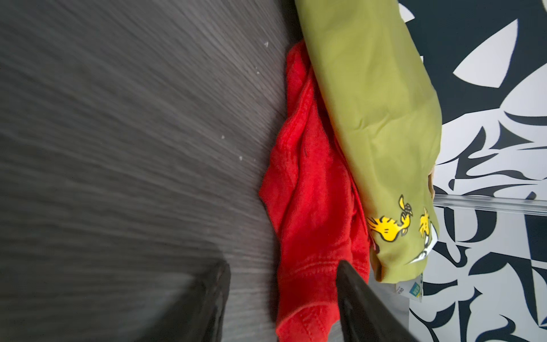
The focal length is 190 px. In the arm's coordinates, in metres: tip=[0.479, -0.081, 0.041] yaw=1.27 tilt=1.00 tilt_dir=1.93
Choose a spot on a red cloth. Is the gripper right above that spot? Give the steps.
Red cloth: pixel (308, 190)
Where the gripper would land: (244, 260)
Gap right in the picture ≈ 0.034 m
Gap up in the picture ≈ 0.037 m
Picture right, in the arm's axes = (cos(yaw), sin(yaw)) = (cos(1.27), sin(1.27)) = (0.296, 0.955)
Picture up, in the arm's axes = (-sin(yaw), cos(yaw)) = (-0.955, 0.296)
Move = gap right · picture right + gap up · picture up = 0.034 · (0.296, 0.955) + 0.037 · (-0.955, 0.296) = (-0.025, 0.043) m
Target = tip + move = (0.479, -0.081) + (-0.025, 0.043) = (0.454, -0.038) m
Distance to move = √((-0.025)² + 0.043²) = 0.050 m
Lined up (within 0.02 m)? 0.050 ≥ 0.02, so no
